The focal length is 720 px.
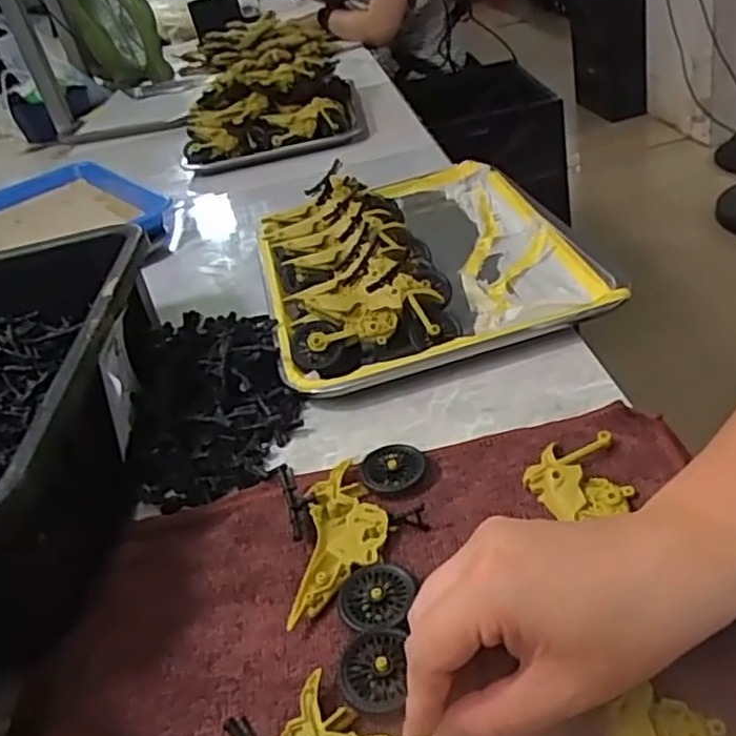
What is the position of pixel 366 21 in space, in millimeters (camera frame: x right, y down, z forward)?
(-2, -831, 1696)

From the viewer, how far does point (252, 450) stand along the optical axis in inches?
18.40

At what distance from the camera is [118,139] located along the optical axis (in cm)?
129.8

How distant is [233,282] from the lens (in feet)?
2.38

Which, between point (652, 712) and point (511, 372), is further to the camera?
point (511, 372)

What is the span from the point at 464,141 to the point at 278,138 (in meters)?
0.54

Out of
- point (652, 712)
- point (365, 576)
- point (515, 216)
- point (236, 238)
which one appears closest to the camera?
point (652, 712)

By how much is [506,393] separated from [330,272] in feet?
0.68

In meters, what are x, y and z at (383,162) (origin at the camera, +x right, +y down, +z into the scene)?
(0.021, -0.266, 0.918)

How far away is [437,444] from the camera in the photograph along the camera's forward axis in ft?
1.46

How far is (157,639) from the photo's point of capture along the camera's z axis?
35.8 centimetres

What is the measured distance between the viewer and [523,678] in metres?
0.25

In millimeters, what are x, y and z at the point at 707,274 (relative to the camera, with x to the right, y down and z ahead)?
(1048, -288, 2145)

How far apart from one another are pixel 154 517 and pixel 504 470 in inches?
8.15

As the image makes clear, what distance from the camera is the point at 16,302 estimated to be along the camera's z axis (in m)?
0.62

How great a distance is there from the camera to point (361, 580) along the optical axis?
35.3cm

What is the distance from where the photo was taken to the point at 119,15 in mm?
1608

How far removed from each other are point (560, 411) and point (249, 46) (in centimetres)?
141.1

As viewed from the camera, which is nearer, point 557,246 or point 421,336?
point 421,336

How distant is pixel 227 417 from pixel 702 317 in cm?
184.9

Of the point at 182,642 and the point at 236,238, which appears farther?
the point at 236,238

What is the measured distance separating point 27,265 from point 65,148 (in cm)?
86.3

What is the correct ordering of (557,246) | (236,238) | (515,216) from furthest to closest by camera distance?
(236,238) > (515,216) > (557,246)
